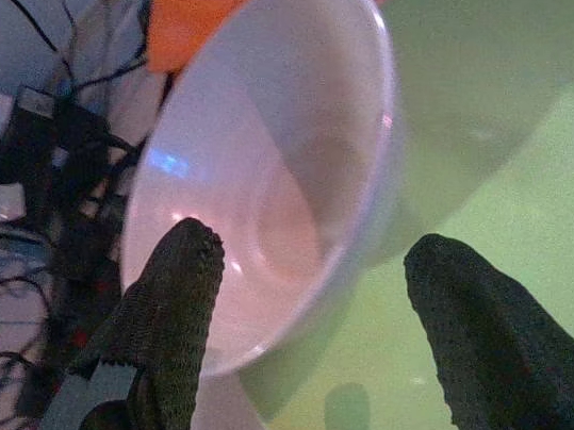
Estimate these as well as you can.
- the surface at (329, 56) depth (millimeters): 172
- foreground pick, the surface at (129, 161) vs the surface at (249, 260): surface at (249, 260)
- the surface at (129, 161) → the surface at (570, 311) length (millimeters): 379
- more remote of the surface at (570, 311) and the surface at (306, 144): surface at (306, 144)
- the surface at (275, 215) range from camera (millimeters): 214
